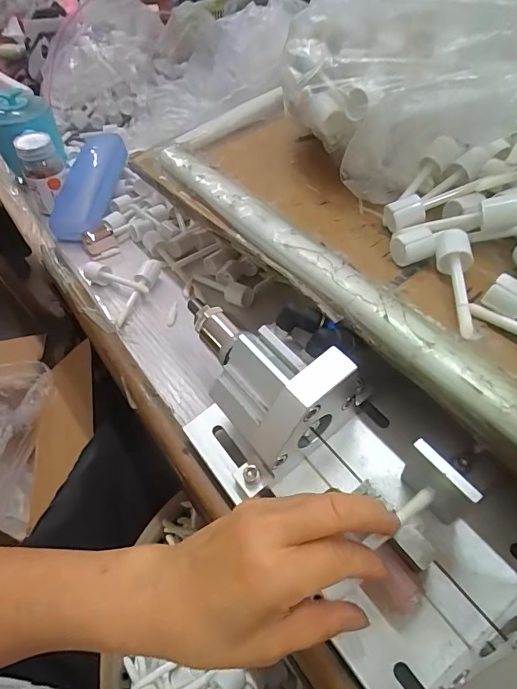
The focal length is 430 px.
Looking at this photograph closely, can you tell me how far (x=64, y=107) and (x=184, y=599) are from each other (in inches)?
28.15

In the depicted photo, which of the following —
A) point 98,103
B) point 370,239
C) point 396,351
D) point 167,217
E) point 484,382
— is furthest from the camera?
point 98,103

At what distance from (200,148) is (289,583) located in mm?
367

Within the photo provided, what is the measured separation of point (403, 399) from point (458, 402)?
0.245 ft

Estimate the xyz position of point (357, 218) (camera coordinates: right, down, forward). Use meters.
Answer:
(0.074, -0.094, 0.324)

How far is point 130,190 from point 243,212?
0.285m

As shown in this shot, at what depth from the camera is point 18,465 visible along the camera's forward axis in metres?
0.665

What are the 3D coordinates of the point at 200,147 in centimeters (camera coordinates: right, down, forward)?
(-5.4, -18.4, 40.6)

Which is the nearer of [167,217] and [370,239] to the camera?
[370,239]

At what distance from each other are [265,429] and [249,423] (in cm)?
1.3

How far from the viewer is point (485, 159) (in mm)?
310

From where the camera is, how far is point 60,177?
507 mm

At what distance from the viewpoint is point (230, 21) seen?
1.589ft

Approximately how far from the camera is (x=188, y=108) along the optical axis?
528 millimetres

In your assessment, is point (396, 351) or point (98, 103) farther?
point (98, 103)

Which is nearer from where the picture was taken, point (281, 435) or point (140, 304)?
point (281, 435)

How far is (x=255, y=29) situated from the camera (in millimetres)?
488

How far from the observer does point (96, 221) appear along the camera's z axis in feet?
1.591

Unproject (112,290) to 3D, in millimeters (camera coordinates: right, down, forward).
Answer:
(-151, -56, 450)

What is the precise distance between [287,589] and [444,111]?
0.290 meters

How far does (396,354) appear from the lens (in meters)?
0.241

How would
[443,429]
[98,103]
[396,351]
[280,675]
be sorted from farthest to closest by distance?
1. [98,103]
2. [280,675]
3. [443,429]
4. [396,351]

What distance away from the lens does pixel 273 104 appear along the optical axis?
0.425 metres
